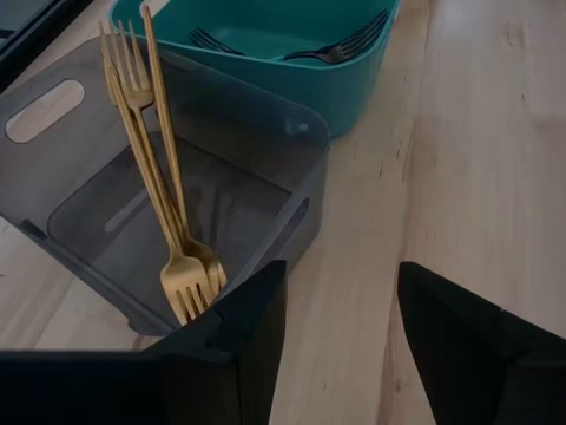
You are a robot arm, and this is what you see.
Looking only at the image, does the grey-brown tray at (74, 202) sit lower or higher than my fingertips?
In the image, the grey-brown tray at (74, 202) appears higher than the fingertips.
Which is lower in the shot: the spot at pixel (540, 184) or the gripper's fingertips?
The gripper's fingertips are lower in the shot.
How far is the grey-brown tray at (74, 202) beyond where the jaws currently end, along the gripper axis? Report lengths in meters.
Still 0.165 m.
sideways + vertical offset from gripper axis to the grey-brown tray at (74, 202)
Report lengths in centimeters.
The gripper should go 18.4 cm left and 2.9 cm down.
